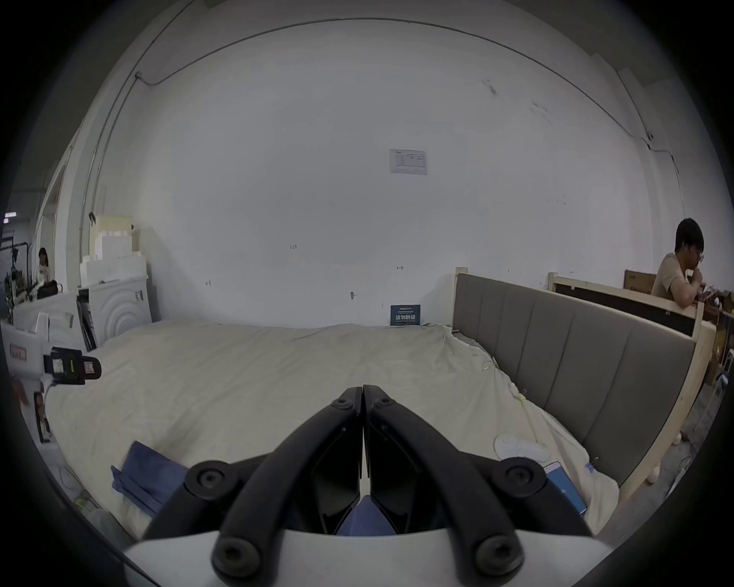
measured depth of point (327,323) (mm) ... 1260
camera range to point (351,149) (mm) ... 1091
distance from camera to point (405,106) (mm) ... 1035
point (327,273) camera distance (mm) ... 1213
